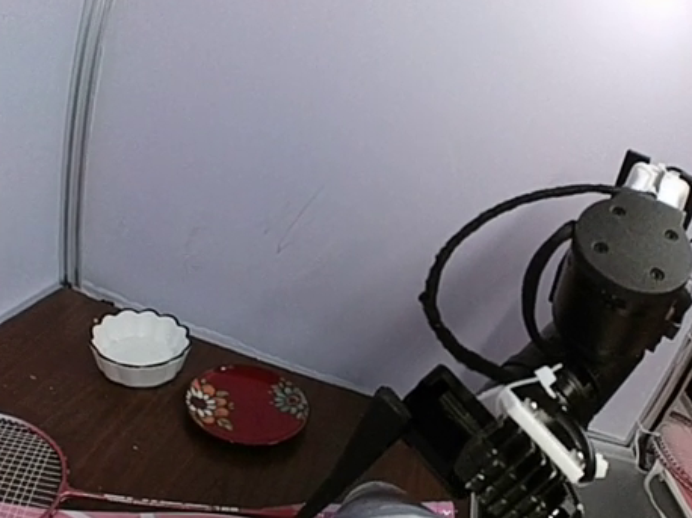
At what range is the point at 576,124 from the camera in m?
0.600

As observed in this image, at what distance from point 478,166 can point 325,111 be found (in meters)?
0.219

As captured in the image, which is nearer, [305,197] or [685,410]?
[305,197]

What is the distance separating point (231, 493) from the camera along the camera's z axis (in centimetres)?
49.0

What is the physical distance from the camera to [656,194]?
0.388 m

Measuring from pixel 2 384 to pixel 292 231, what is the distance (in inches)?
17.90

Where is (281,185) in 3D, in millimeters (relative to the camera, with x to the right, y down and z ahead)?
(-92, -106, 721)

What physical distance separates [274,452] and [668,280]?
1.606 feet

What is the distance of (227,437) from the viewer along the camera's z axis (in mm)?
554

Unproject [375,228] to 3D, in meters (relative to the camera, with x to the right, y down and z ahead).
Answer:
(0.041, -0.042, 0.705)

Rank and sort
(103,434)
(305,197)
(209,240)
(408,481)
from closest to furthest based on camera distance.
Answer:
(103,434), (408,481), (305,197), (209,240)

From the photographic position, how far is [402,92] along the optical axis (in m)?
0.646

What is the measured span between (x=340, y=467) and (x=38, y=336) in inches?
24.26

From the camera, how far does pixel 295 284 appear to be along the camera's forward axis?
0.755m

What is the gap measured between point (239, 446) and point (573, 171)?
544mm

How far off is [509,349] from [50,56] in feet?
2.676

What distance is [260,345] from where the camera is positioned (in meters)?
0.796

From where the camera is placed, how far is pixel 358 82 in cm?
65.4

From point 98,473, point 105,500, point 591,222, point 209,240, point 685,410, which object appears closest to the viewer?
point 591,222

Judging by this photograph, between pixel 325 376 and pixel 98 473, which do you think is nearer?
pixel 98 473

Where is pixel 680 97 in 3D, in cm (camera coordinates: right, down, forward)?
(43.6, -22.7, 55.2)

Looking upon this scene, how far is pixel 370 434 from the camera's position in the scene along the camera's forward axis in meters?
0.221

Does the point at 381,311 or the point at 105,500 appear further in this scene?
the point at 381,311
